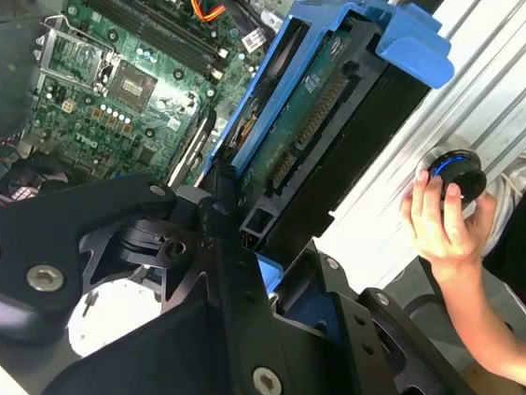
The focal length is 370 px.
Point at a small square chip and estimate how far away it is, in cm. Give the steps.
Location: (131, 88)
Endpoints: (115, 78), (150, 95)
Size in the image = √((150 − 115)² + (95 − 78)²) = 39 px
True size ≈ 4.0 cm
Distance from the camera = focal length × true size ÷ size in the image = 370 × 4.0 ÷ 39 = 37.9 cm
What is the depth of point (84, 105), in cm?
41.0
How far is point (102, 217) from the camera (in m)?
0.088
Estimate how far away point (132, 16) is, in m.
0.359
